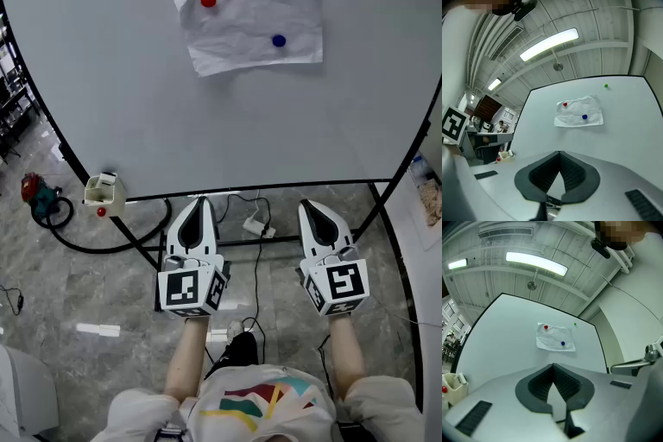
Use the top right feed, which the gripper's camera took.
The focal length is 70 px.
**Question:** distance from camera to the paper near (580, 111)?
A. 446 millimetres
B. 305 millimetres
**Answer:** A

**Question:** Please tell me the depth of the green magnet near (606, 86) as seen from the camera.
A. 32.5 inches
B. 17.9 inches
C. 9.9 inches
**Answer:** B

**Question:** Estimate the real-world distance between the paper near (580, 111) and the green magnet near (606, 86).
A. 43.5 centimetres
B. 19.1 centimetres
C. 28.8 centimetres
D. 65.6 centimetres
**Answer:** C

